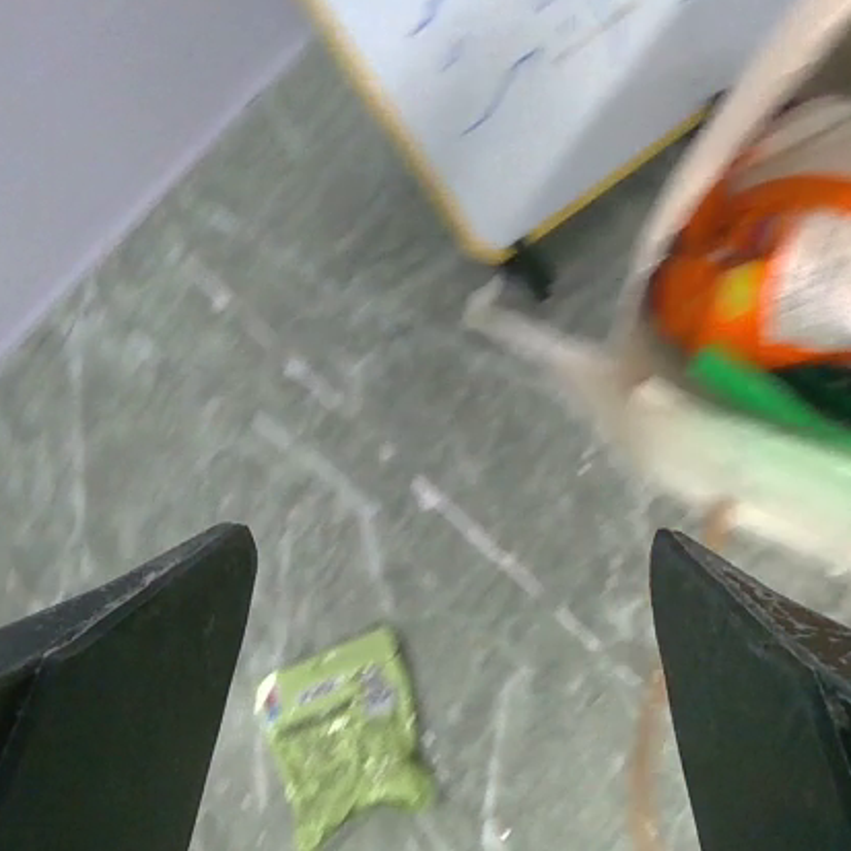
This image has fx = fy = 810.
The distance from the fingertips to the whiteboard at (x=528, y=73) is 38 cm.
Depth-wise, along the approach, the green packet lies in front of the fingers by 10 cm.
In the photo, the green packet is found to the left of the gripper.
